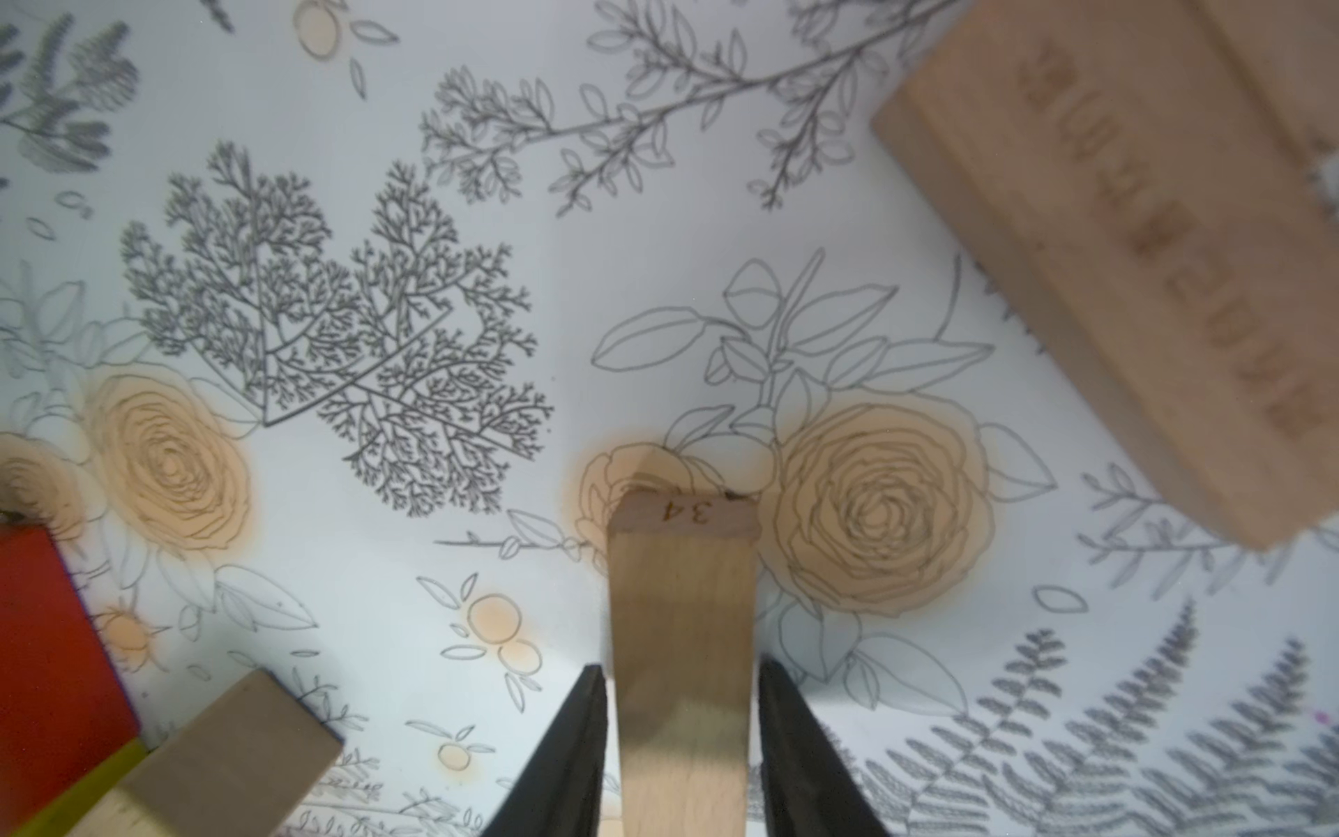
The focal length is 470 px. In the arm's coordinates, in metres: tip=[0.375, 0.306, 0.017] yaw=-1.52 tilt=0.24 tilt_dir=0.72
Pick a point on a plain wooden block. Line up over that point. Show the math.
Plain wooden block: at (681, 542)
Going straight down, the gripper lands at: (678, 688)
Offset right in the picture ≈ 0.002 m
Offset up in the picture ≈ 0.037 m
Picture right, in the arm's axes = (cos(yaw), sin(yaw)) = (cos(-1.52), sin(-1.52)) = (0.051, -0.999)
Picture up, in the arm's axes = (-sin(yaw), cos(yaw)) = (0.999, 0.051)
Move = offset right × picture right + offset up × picture up = 0.002 × (0.051, -0.999) + 0.037 × (0.999, 0.051) = (0.037, 0.000) m
Target = tip + move = (0.375, 0.306) + (0.037, 0.000) = (0.412, 0.306) m
Length of the move = √(0.037² + 0.000²) = 0.037 m
Already lined up (within 0.02 m)? 0.037 ≥ 0.02, so no
